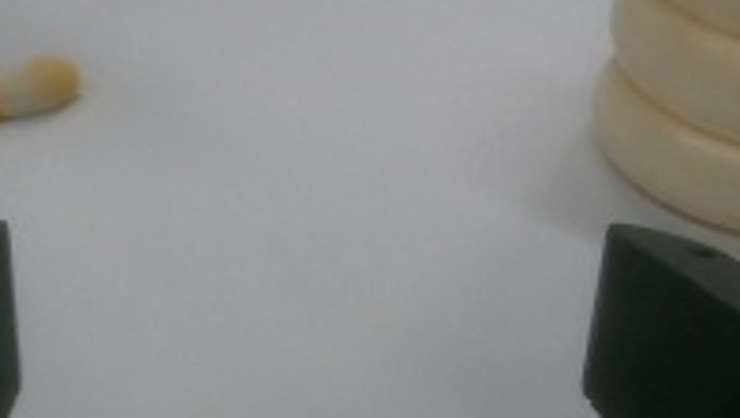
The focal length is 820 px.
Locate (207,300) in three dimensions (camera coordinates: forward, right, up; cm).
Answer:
(25.2, -5.2, -2.9)

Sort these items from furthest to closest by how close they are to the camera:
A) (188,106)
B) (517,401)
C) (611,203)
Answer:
(188,106)
(611,203)
(517,401)

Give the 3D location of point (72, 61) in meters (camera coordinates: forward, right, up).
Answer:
(0.359, -0.137, 0.069)

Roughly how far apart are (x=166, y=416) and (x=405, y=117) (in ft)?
0.514

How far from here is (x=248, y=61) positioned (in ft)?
1.173

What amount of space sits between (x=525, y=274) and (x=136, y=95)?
0.587ft

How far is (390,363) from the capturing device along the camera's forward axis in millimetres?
235

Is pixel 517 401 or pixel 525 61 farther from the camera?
pixel 525 61

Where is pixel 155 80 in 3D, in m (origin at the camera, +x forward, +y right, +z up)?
(0.346, -0.094, 0.057)

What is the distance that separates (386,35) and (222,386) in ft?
0.653

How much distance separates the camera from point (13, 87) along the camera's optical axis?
320 millimetres

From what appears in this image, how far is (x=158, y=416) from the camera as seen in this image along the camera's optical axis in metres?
0.219

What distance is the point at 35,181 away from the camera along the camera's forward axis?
0.295 metres

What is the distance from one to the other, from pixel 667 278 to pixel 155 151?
246 mm

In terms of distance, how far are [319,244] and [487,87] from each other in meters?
0.111

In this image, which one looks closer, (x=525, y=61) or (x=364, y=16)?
(x=525, y=61)

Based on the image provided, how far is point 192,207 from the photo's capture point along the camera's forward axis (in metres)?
0.285

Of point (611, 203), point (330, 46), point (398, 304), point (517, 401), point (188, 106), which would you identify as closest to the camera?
point (517, 401)

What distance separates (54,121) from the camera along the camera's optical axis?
0.324m

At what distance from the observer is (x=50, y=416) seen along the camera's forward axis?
218mm

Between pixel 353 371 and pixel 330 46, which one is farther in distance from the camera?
pixel 330 46

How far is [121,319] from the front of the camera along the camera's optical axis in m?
0.245
